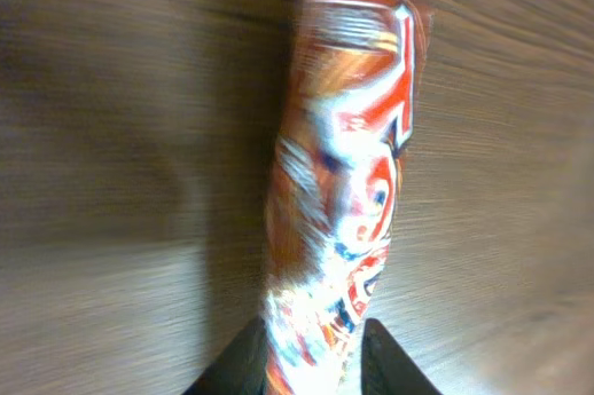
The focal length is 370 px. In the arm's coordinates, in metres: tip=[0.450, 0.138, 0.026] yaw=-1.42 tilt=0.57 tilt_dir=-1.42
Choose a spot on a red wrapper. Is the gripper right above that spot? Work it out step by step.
Red wrapper: pixel (362, 32)
Going straight down, the gripper lands at: (311, 337)
Gap right in the picture ≈ 0.013 m
Gap up in the picture ≈ 0.071 m
Picture right, in the arm's axes = (cos(yaw), sin(yaw)) = (cos(-1.42), sin(-1.42)) = (0.150, -0.989)
Picture up, in the arm's axes = (-sin(yaw), cos(yaw)) = (0.989, 0.150)
Move = gap right × picture right + gap up × picture up = 0.013 × (0.150, -0.989) + 0.071 × (0.989, 0.150) = (0.072, -0.002) m
Target = tip + move = (0.450, 0.138) + (0.072, -0.002) = (0.522, 0.136) m
Length of the move = √(0.072² + (-0.002)²) = 0.072 m
Lined up (within 0.02 m)? 0.072 ≥ 0.02, so no
